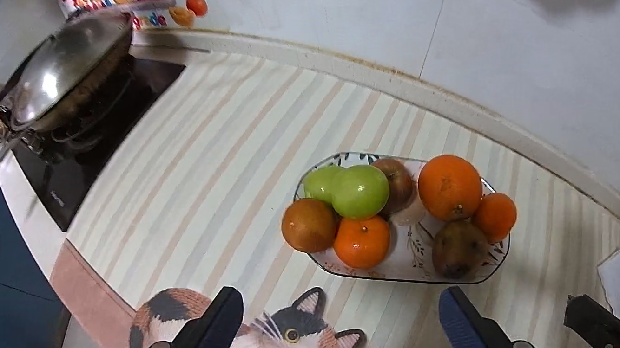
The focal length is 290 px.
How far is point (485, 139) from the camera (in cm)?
41.9
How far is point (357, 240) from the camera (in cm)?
28.5
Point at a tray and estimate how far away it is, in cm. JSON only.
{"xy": [408, 261], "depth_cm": 32.4}
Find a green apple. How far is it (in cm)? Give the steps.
Pixel: (359, 188)
Edges: (331, 192), (389, 192)
Span in pixels = 389 - 331 = 58 px
True span ≈ 5.5 cm
Depth = focal length · true span / span in pixels = 290 · 5.5 / 58 = 27.5 cm
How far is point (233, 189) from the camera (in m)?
0.364
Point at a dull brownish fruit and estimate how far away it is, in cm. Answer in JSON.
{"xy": [459, 244], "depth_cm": 27.2}
